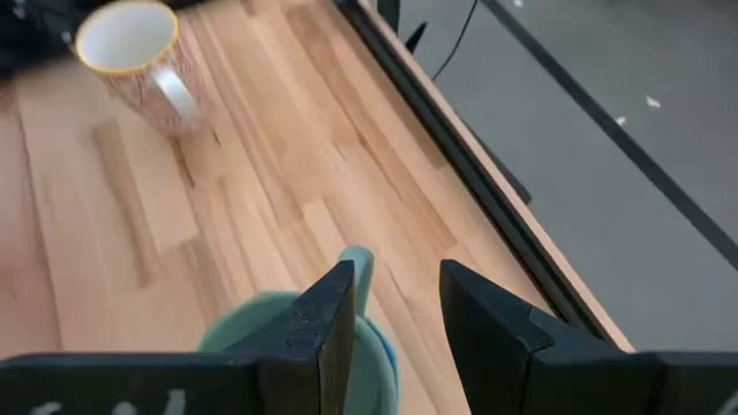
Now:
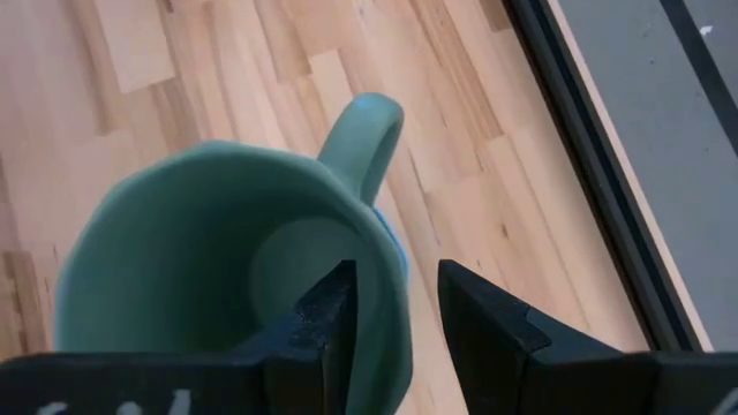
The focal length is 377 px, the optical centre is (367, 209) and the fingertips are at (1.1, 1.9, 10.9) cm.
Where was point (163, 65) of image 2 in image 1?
[189, 228]
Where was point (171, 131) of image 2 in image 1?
[198, 279]
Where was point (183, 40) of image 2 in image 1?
[204, 208]
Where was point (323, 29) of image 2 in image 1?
[311, 186]
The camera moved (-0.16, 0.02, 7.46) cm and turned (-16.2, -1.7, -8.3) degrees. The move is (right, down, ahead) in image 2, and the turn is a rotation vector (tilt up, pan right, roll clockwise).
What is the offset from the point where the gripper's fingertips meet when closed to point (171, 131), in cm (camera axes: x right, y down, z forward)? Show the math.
Match in image 1: (198, 279)
Lens distortion: small
Without the rotation = (198, 279) rotated by (16.2, 1.7, 8.3) degrees = (211, 148)
Disparity in x = 211 - 171 = 40 px
Pixels from centre = 211 - 367 = -156 px
Depth = (focal length · move right - pixels from centre · move ahead) / disparity = (377 · (-0.16) - (-156) · 7.46) / 40 = (-60.32 - (-1163.76)) / 40 = 1103.44 / 40 = 27.6 cm
Right of the camera = (x - centre x) · depth / focal length = (171 - 367) · 27.6 / 377 = -14.3 cm
Down from the camera = (y - centre y) · depth / focal length = (131 - 209) · 27.6 / 377 = -5.7 cm
Offset = (right, down, depth) - fingertips = (-14.3, -5.7, 27.6) - (1.1, 1.9, 10.9) = (-15.4, -7.6, 16.7) cm
If I closed now, would that point be between the fingertips? no
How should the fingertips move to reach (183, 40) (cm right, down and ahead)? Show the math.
Match in image 1: (204, 208)
Lens distortion: small
Without the rotation = (204, 208) rotated by (16.2, 1.7, 8.3) degrees = (219, 75)
Disparity in x = 219 - 183 = 36 px
Pixels from centre = 219 - 367 = -148 px
Depth = (focal length · move right - pixels from centre · move ahead) / disparity = (377 · (-0.16) - (-148) · 7.46) / 36 = (-60.32 - (-1104.08)) / 36 = 1043.76 / 36 = 29.0 cm
Right of the camera ≈ -14.2 cm
Down from the camera ≈ -13.1 cm
Offset = (right, down, depth) - fingertips = (-14.2, -13.1, 29.0) - (1.1, 1.9, 10.9) = (-15.3, -15.0, 18.1) cm
If I closed now, would that point be between the fingertips? no
